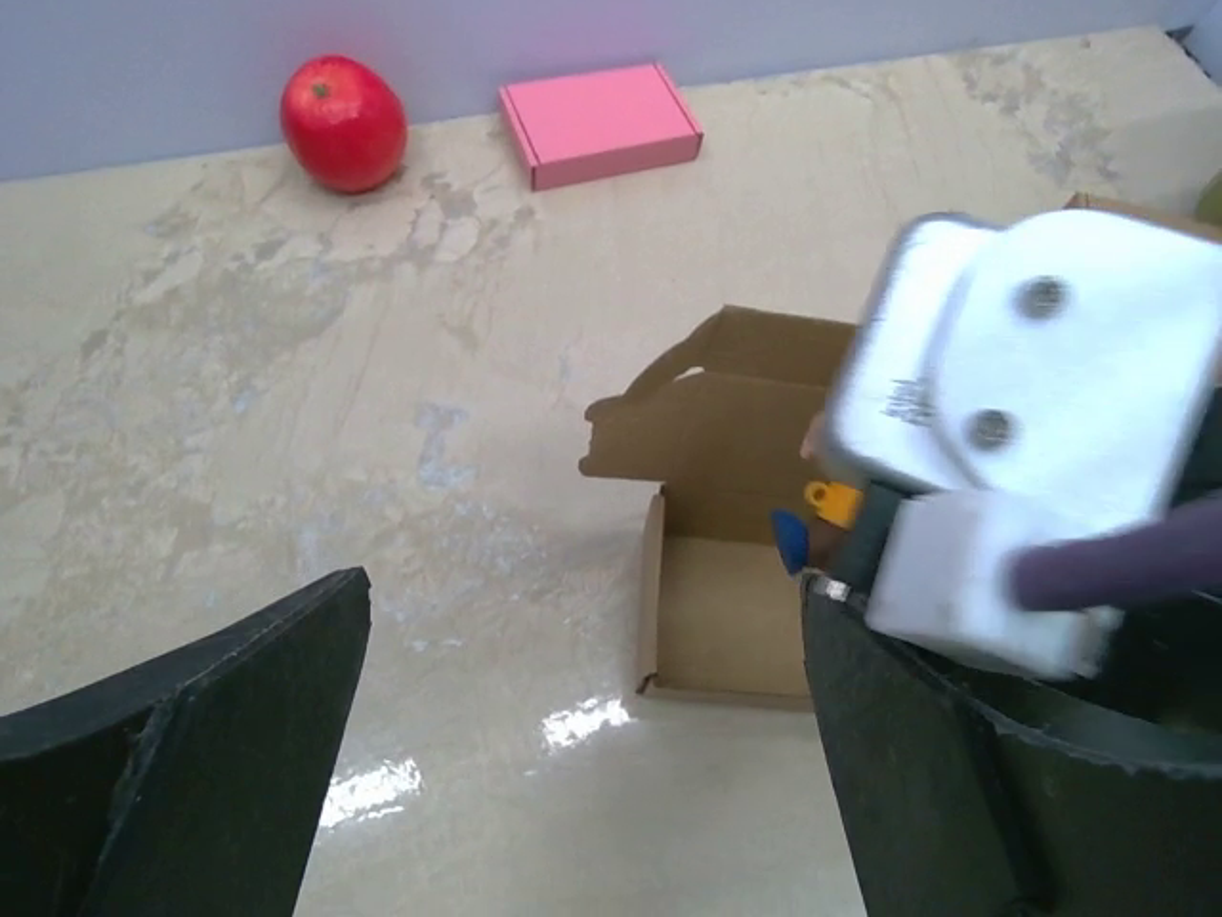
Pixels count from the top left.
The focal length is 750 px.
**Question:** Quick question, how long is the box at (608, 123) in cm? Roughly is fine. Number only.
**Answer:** 13

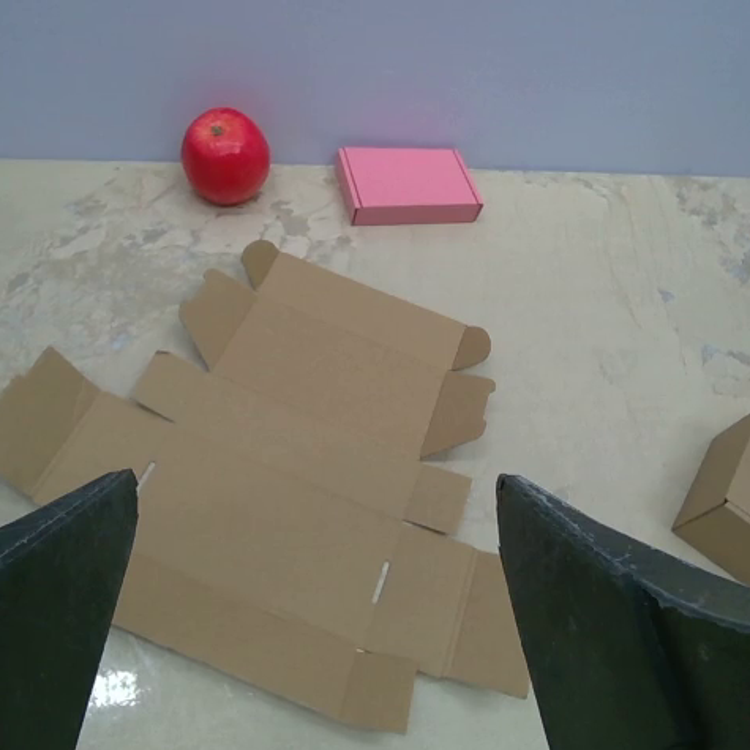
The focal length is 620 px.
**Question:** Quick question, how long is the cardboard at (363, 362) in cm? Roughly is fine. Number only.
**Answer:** 24

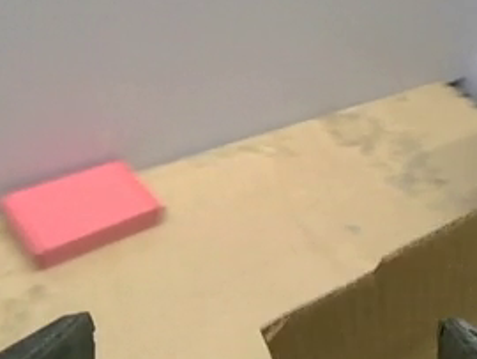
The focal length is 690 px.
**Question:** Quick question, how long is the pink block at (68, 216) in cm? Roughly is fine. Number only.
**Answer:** 13

